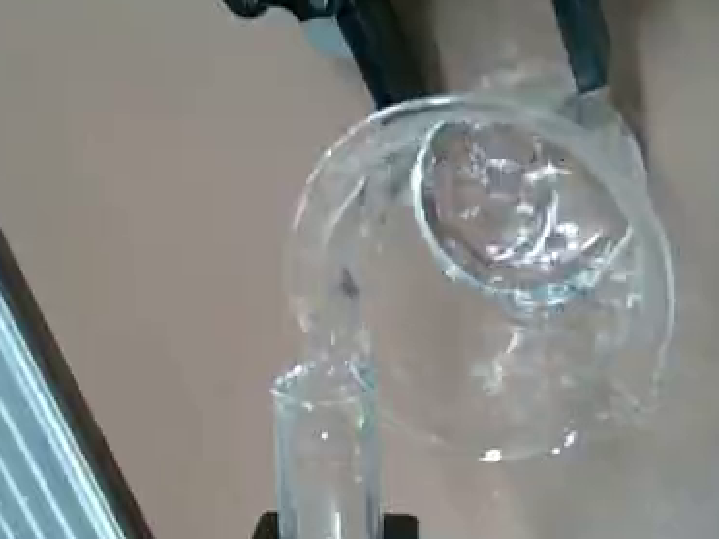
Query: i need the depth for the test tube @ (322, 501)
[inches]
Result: 5.3 inches
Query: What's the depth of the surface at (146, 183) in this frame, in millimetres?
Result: 280 millimetres
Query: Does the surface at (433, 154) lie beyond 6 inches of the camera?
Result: yes
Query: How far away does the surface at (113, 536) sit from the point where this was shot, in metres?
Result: 0.341 metres
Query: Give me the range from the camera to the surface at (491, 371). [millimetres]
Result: 255 millimetres
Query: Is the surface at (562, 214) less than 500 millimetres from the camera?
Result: yes
